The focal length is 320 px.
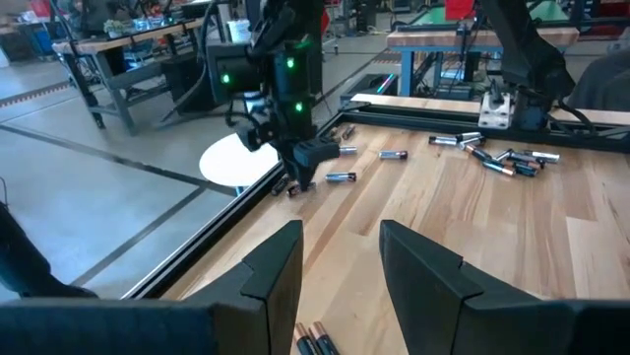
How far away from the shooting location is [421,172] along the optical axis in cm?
52.7

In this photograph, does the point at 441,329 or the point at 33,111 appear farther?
the point at 33,111

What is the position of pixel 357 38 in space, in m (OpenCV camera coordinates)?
(0.685, -2.375, 5.355)

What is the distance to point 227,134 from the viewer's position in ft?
9.658

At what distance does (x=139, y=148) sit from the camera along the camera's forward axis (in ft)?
9.510

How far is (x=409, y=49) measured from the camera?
148.2cm

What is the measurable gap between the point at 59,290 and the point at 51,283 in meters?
0.053

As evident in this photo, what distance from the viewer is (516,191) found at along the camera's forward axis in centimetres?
45.6

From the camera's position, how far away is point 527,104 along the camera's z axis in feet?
1.796

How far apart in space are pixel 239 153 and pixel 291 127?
0.709m

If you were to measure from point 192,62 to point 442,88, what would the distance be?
8.034 ft

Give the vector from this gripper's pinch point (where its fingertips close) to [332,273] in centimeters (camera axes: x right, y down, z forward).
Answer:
(0.7, 8.9, 26.1)

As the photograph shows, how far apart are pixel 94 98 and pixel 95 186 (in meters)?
1.457

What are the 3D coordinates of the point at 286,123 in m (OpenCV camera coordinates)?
(-0.040, -0.074, 0.421)

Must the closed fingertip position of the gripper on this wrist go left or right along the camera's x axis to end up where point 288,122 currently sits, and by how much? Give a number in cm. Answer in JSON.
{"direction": "left", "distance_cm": 4.7}

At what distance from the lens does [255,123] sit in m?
0.420

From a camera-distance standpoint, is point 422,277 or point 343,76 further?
point 343,76

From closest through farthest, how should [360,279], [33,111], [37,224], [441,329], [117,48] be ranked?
1. [441,329]
2. [360,279]
3. [37,224]
4. [117,48]
5. [33,111]

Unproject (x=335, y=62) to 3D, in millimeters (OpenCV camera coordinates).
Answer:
(249, -1621, 4401)

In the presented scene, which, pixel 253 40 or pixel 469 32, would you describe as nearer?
pixel 253 40

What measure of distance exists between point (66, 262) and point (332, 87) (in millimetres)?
2804

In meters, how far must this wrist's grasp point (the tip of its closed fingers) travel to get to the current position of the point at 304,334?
0.233

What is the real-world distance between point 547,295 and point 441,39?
53.49 inches

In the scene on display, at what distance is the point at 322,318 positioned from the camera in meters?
0.324

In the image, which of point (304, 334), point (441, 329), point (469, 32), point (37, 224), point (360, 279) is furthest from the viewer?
point (37, 224)

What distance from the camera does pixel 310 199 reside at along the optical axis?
1.628 feet

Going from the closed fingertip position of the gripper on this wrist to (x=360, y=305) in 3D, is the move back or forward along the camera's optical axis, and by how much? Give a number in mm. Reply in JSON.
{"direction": "forward", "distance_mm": 222}
